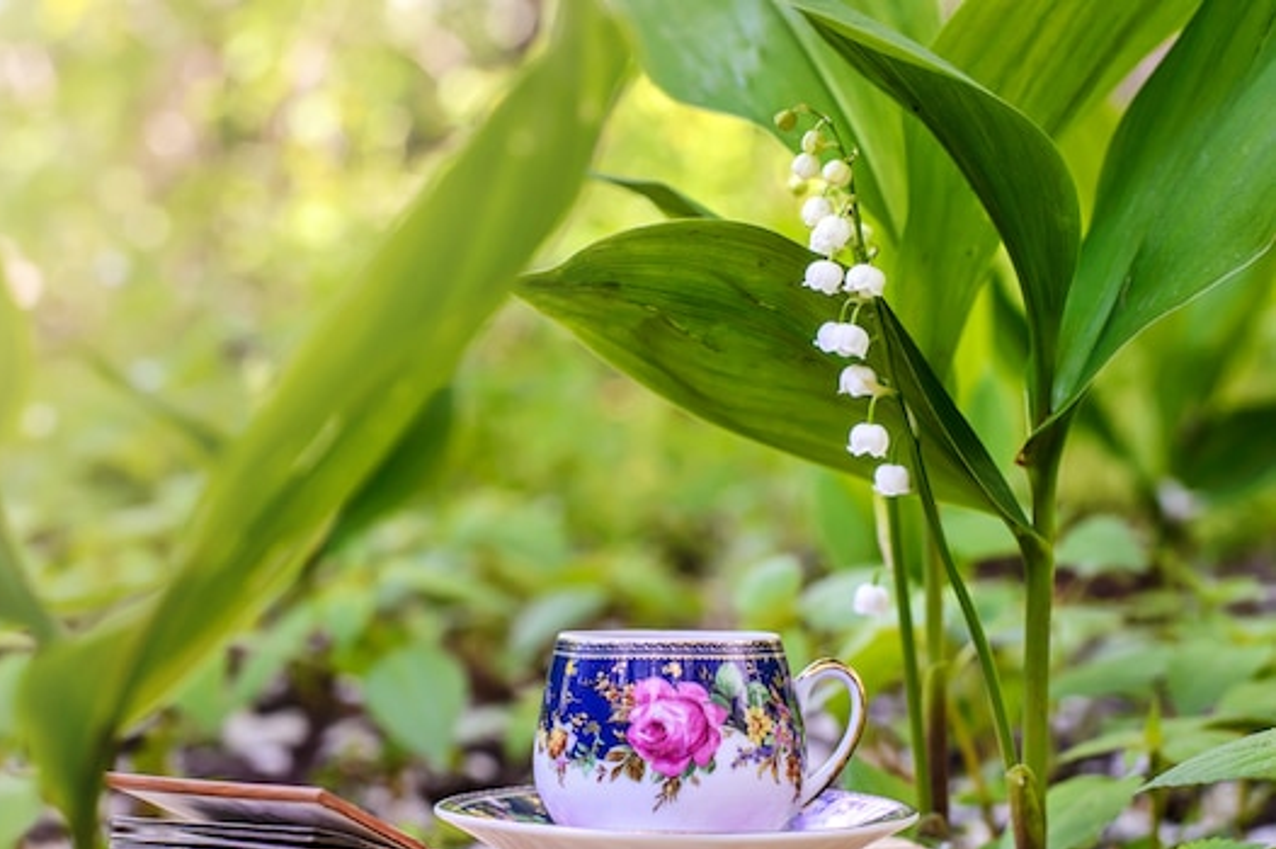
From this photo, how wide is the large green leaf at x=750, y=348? 45 mm
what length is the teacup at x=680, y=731 71 mm
